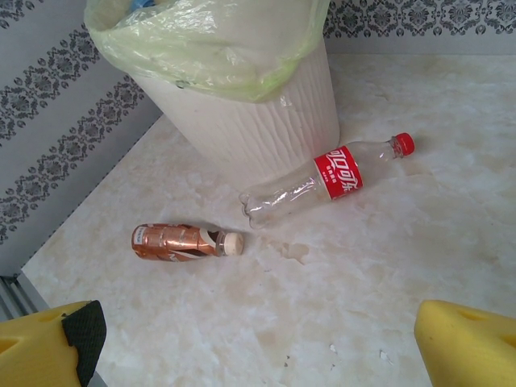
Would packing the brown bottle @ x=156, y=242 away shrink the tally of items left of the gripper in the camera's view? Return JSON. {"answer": "yes"}
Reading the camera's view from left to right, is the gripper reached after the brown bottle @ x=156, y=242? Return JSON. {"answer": "yes"}
